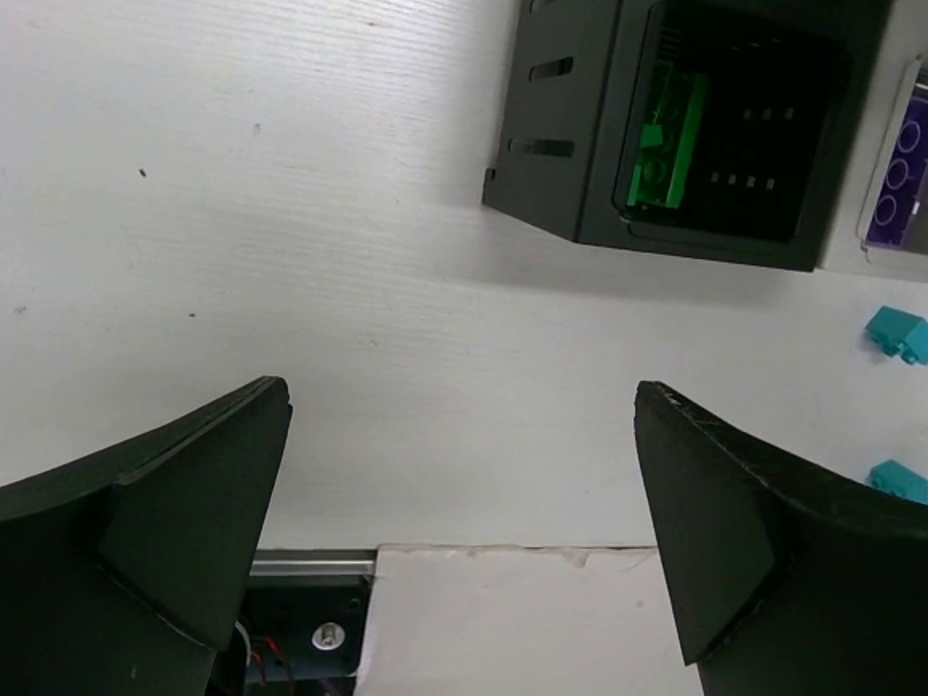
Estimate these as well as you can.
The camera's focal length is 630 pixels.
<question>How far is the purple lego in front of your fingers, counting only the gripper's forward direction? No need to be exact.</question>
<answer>Still 16 centimetres.</answer>
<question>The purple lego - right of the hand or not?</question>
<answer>Yes.</answer>
